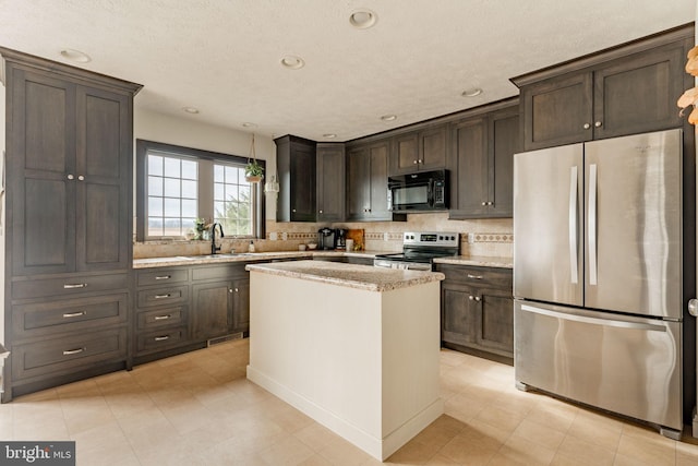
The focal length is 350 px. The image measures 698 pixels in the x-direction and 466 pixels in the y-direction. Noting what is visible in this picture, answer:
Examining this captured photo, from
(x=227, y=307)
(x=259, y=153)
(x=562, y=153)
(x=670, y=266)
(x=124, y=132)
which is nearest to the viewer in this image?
(x=670, y=266)

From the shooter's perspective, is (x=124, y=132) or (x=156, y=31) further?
(x=124, y=132)

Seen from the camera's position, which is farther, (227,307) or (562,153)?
(227,307)

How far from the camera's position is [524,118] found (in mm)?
2848

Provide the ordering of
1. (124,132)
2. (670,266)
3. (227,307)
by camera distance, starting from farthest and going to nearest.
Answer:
1. (227,307)
2. (124,132)
3. (670,266)

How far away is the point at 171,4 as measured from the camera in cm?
197

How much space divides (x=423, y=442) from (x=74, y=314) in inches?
108

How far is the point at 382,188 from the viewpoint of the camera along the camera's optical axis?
4.58m

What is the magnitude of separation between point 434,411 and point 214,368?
1918 millimetres

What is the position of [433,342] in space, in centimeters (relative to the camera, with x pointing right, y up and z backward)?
(54, -70, -227)

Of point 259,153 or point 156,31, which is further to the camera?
point 259,153

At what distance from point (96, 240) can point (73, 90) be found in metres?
1.18

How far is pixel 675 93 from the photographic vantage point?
2.21 metres

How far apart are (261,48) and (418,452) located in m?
2.71

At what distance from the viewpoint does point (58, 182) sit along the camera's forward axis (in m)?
2.69

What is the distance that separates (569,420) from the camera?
227 centimetres

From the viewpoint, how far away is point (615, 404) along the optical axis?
7.39 ft

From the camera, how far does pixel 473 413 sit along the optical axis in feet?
7.74

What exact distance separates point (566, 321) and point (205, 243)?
3696 millimetres

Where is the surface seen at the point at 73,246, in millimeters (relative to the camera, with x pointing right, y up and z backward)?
(-2148, -102, -2758)

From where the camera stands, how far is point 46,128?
2639 millimetres

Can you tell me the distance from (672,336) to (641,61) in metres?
1.76

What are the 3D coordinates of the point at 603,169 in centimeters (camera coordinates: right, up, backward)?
(166, 41, -230)
